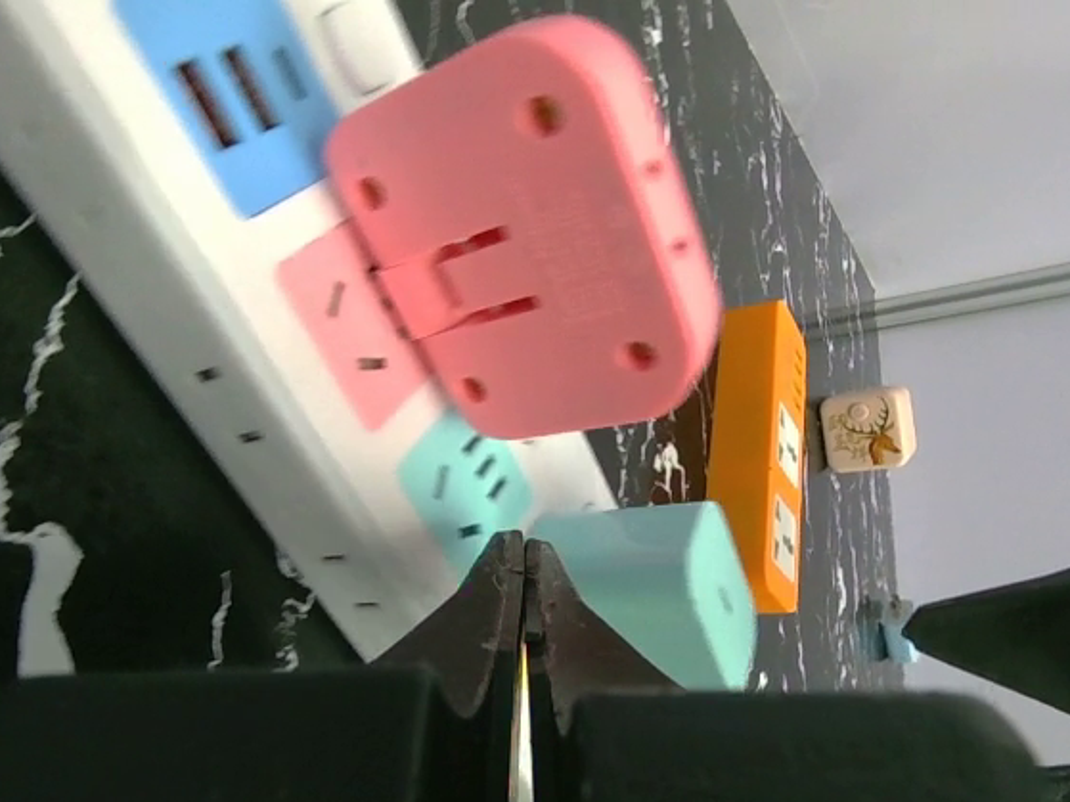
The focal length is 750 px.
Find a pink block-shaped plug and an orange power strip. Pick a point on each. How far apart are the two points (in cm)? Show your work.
Pink block-shaped plug: pixel (510, 182), depth ≈ 11.5 cm
Orange power strip: pixel (757, 460), depth ≈ 34.6 cm
Difference across the image ≈ 11.4 cm
Depth difference = 34.6 - 11.5 = 23.1 cm
Straight-line distance = sqrt(difference across the image^2 + depth difference^2) = sqrt(11.4^2 + 23.1^2) = 25.8 cm
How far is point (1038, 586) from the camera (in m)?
0.215
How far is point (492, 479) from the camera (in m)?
0.167
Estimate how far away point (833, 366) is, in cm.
62.7
